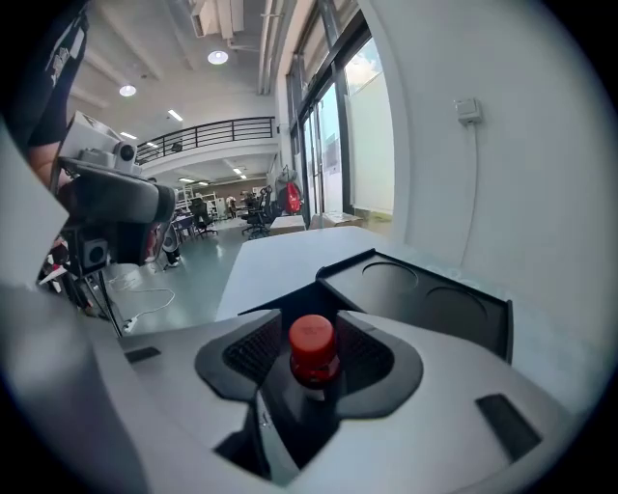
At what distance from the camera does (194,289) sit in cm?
155.2

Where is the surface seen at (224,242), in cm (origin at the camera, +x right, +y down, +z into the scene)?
(-198.5, -1.9, 314.8)

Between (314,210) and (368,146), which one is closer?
(368,146)

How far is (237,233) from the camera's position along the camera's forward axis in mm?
3777

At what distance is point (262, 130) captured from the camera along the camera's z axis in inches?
148.79

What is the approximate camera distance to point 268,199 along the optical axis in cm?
325.8

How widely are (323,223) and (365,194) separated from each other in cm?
55.2

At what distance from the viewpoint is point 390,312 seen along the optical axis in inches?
5.47

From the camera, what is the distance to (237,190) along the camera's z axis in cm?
473.1

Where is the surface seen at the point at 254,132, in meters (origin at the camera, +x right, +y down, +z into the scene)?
(-1.699, -3.464, 3.745)

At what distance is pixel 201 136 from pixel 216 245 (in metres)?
3.671

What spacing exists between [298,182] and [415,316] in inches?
124.66

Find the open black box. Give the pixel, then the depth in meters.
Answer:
(425, 301), 0.140 meters

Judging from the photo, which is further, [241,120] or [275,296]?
[241,120]

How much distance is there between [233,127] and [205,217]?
115.08 inches

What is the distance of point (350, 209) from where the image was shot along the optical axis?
5.354ft

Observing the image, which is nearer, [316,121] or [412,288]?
[412,288]

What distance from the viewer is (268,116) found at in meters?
3.608

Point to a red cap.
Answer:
(312, 346)
